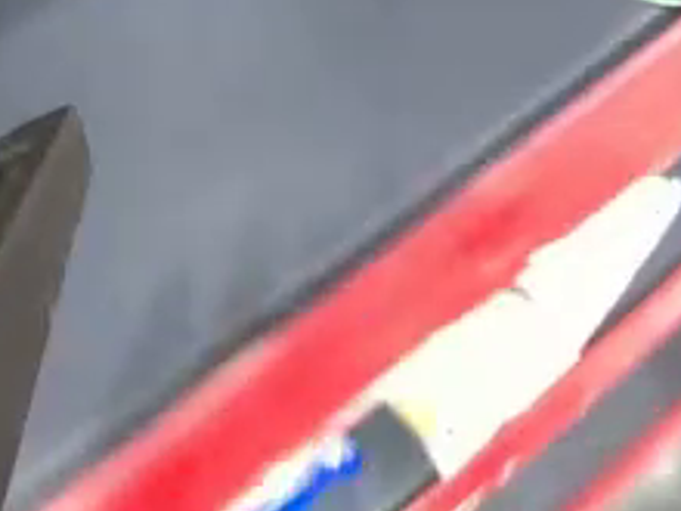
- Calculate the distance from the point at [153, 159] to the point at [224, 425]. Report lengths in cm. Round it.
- roughly 9 centimeters
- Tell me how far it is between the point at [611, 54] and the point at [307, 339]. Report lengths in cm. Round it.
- roughly 13 centimeters
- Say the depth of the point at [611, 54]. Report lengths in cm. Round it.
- roughly 31 centimeters
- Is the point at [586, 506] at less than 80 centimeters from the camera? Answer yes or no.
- no
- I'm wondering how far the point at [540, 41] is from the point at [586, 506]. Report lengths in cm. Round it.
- roughly 89 centimeters
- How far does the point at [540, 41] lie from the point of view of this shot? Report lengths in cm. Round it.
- roughly 31 centimeters
